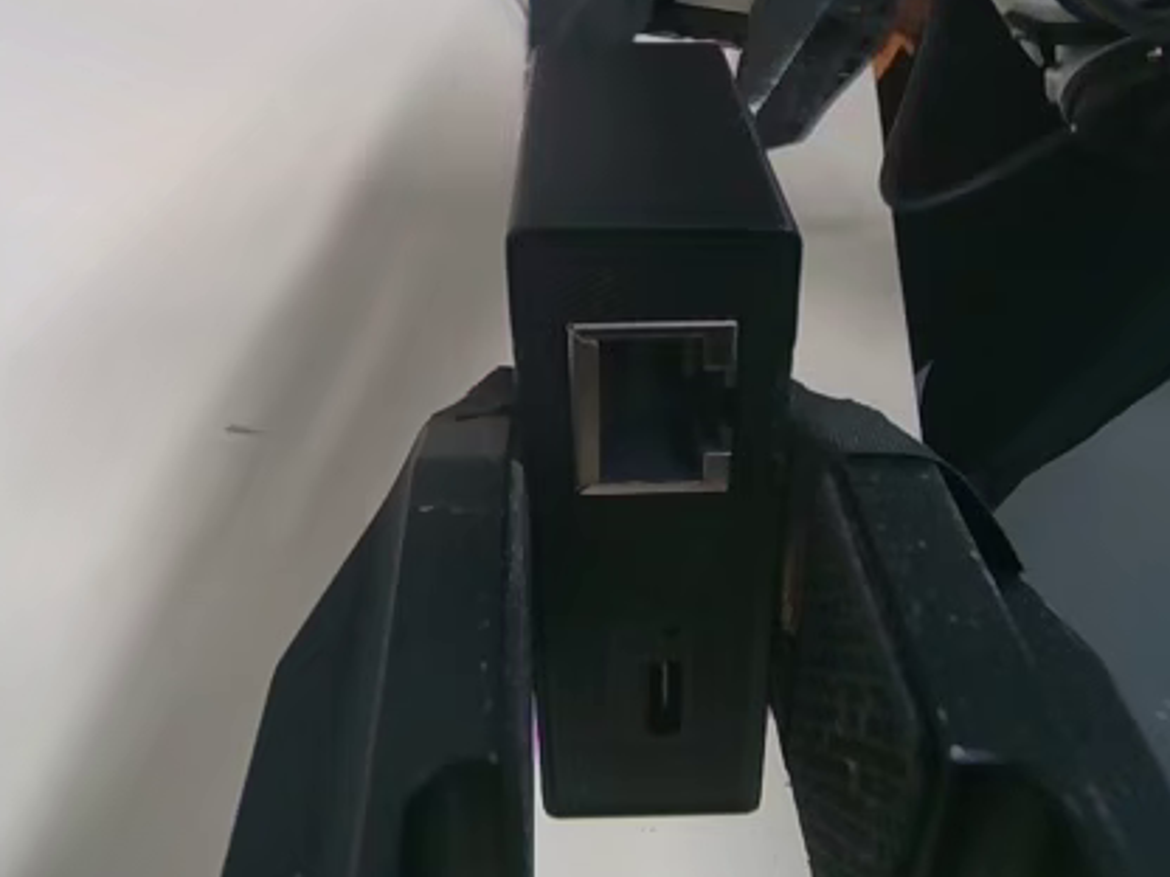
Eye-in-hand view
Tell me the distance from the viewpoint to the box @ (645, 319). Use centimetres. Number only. 7.7
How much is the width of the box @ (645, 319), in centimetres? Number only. 1.9
